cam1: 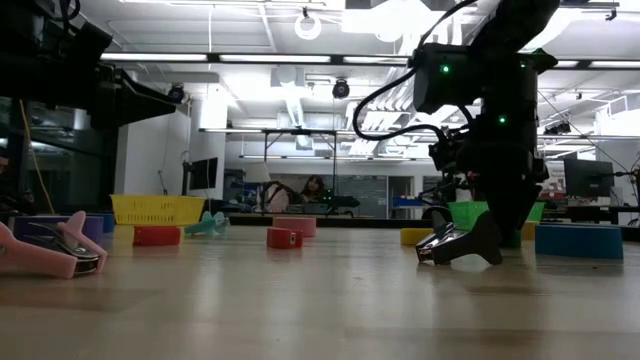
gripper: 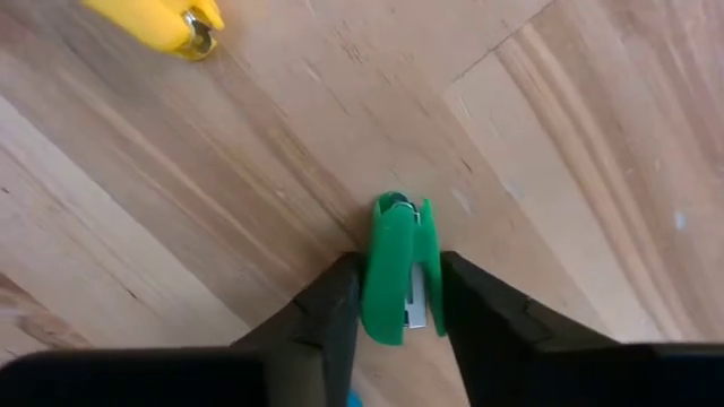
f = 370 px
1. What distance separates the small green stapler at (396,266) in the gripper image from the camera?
approx. 8.5 centimeters
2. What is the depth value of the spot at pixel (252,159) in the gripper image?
approx. 8.8 centimeters
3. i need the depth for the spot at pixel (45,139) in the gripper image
approx. 8.5 centimeters
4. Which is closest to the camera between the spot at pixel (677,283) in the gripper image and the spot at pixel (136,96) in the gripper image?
the spot at pixel (136,96) in the gripper image
